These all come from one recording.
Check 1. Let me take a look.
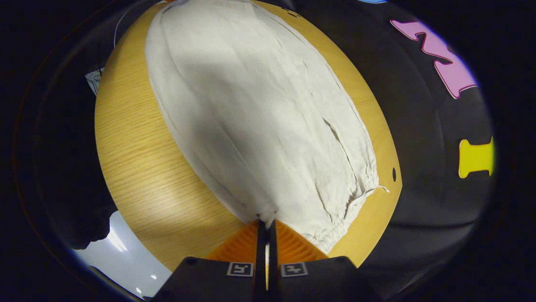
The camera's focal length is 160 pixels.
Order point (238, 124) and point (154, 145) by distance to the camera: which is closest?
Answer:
Point (154, 145)
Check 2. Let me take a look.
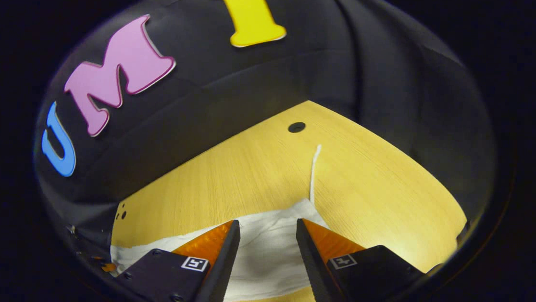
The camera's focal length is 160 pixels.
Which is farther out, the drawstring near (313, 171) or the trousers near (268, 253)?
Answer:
The drawstring
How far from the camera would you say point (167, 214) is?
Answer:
31.5 cm
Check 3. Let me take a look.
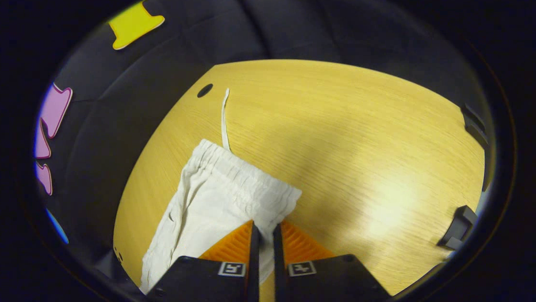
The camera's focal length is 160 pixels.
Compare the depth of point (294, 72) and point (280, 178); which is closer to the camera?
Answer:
Point (280, 178)
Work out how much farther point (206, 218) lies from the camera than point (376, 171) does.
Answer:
3.7 cm
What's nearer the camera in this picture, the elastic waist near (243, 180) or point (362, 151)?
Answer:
Point (362, 151)
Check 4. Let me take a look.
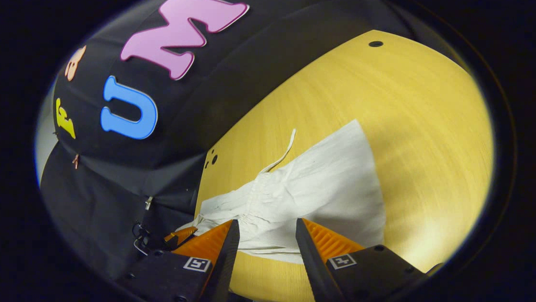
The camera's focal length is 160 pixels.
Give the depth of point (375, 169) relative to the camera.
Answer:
19.5 cm
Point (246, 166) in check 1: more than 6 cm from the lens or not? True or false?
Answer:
True
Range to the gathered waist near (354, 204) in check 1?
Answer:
20.2 cm
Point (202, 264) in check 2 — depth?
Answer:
5.8 cm
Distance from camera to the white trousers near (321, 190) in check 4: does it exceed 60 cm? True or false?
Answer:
False
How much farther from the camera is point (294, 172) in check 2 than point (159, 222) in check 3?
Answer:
12.9 cm
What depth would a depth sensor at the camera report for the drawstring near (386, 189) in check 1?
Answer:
32.7 cm
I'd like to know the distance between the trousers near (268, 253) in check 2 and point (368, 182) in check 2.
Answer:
21.8 cm
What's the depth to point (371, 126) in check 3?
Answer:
14.1 cm
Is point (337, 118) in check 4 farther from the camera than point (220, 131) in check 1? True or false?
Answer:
True
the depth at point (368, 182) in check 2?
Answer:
23.5 cm
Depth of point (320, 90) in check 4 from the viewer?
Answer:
38.5 cm
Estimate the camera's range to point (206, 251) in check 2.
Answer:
7.9 cm
